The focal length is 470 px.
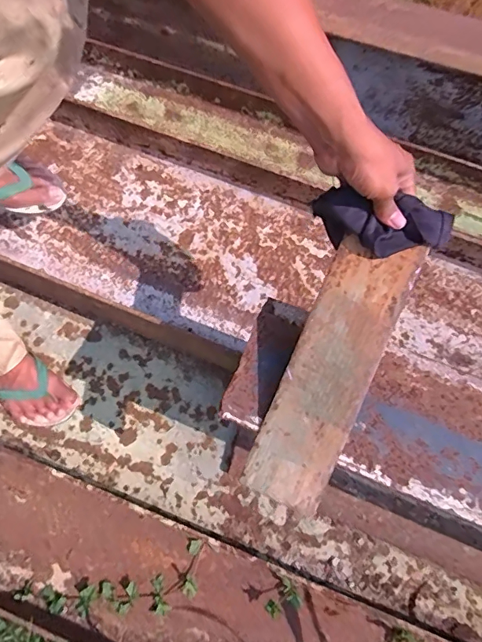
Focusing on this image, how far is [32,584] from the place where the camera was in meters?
0.898

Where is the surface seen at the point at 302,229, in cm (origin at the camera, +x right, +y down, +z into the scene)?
(11.7, -17.6, 89.5)

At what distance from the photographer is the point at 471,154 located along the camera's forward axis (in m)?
1.152

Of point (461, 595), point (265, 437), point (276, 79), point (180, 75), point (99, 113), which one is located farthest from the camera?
point (180, 75)

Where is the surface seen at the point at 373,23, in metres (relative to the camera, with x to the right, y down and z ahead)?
(0.273, -0.611, 0.965)

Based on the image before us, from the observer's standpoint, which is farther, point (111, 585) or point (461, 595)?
point (111, 585)

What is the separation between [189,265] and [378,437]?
1.602 ft

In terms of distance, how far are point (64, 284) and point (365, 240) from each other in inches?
20.32

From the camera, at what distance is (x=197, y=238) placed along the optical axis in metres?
0.891

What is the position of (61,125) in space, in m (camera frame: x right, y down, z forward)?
(-0.369, -0.402, 0.958)

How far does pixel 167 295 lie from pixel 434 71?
2.474ft

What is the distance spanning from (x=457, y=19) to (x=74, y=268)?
921 millimetres

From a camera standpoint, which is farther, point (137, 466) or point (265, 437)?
point (137, 466)

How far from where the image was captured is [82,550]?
926mm

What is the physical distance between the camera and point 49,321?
0.946 meters

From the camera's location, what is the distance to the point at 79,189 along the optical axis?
3.018ft

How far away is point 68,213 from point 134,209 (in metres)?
0.128

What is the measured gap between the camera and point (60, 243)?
35.18 inches

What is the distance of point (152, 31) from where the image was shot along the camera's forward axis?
4.072 feet

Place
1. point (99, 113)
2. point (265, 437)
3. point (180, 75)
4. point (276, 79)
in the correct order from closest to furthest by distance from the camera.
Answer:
point (276, 79), point (265, 437), point (99, 113), point (180, 75)

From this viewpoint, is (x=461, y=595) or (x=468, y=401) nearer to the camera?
(x=468, y=401)

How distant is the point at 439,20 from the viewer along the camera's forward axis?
957 mm

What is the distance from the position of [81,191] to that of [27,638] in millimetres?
848
